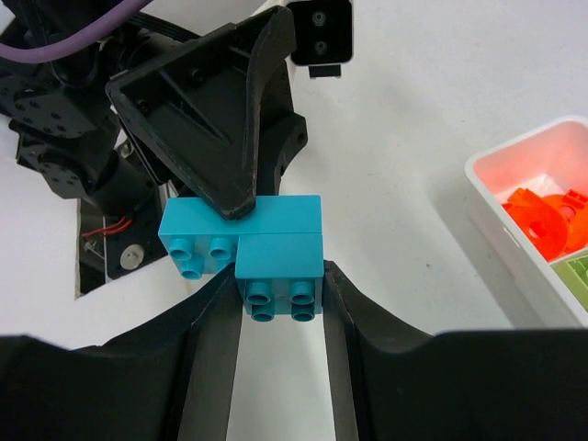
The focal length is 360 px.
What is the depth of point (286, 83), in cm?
22.7
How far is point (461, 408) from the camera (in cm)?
3.1
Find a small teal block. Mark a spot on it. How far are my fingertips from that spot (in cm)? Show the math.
Where the fingertips would meet: pixel (283, 270), depth ≈ 14.9 cm
Small teal block: pixel (280, 266), depth ≈ 13.1 cm
Ahead = object depth - fingertip depth = 13.1 - 14.9 = -1.8 cm
Right of the fingertips ≈ 0.0 cm
Down from the fingertips ≈ -0.3 cm
Straight-line distance = sqrt(ahead^2 + right^2 + down^2) = sqrt((-1.8)^2 + 0.0^2 + (-0.3)^2) = 1.8 cm
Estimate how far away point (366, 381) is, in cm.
5.5
